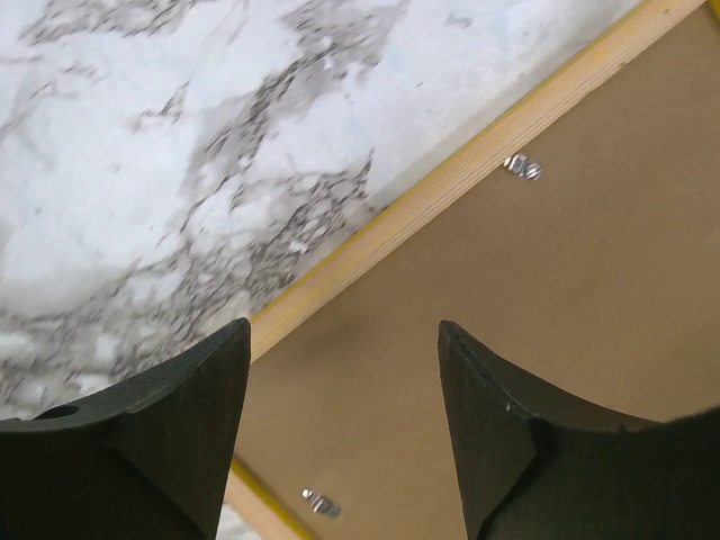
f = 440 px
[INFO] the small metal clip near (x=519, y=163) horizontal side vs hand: right
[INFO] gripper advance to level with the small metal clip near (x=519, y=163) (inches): 3.5
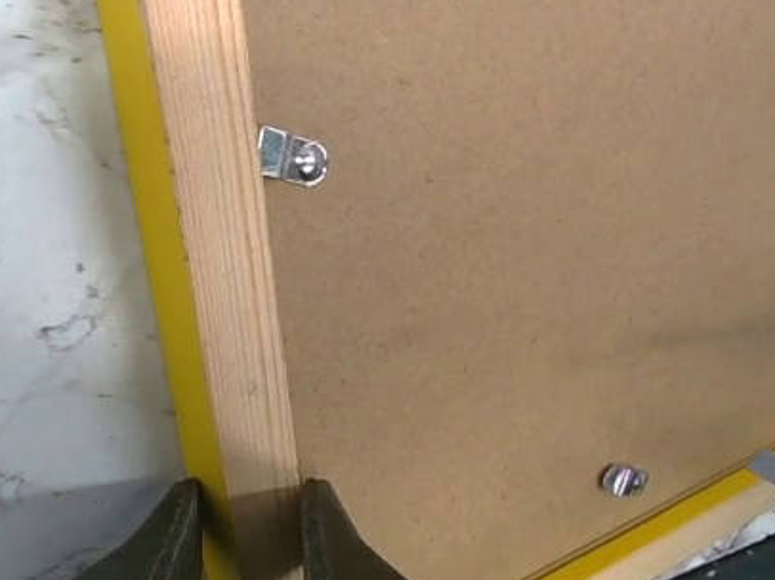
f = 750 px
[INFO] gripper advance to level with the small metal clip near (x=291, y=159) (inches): 1.5
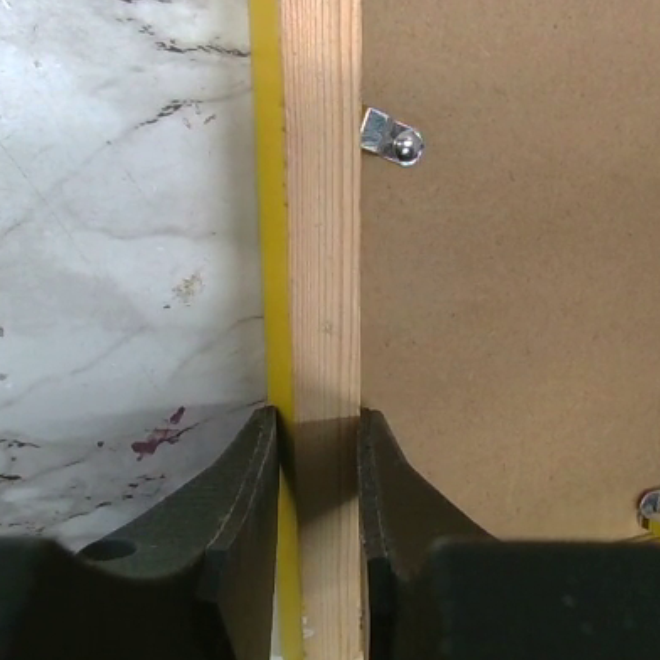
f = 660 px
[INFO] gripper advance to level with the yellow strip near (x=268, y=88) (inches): 1.3
